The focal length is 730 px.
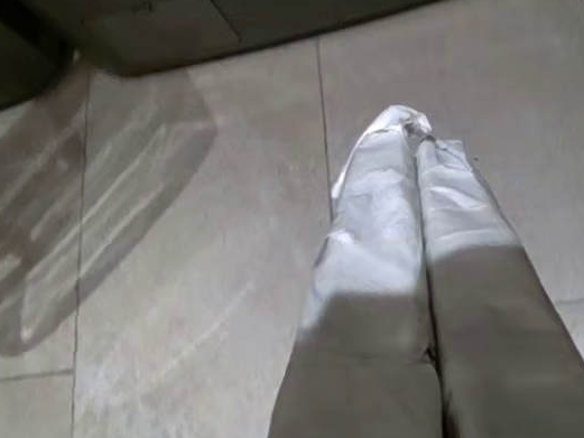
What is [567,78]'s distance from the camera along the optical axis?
0.805m

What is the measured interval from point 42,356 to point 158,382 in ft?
0.542

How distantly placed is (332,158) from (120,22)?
29.9 centimetres

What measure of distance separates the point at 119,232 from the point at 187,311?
14.7cm

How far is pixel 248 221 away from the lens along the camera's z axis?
2.903 ft

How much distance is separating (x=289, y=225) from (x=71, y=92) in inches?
15.51

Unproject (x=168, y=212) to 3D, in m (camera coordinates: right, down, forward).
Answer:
(-0.153, -0.010, 0.925)

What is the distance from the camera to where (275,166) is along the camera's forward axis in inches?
35.24

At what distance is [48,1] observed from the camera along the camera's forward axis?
0.831 m

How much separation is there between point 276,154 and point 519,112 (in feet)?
0.970

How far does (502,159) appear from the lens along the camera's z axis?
80.4 cm

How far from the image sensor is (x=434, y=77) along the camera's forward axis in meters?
0.861

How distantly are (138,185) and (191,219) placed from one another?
0.094 m

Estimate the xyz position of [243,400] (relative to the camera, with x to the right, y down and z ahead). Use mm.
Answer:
(-52, 200, 820)

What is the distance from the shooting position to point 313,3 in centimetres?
85.9

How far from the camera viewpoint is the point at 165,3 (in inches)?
33.10

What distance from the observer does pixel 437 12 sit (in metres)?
0.884

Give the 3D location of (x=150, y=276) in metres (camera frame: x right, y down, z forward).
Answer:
(-0.171, 0.068, 0.906)
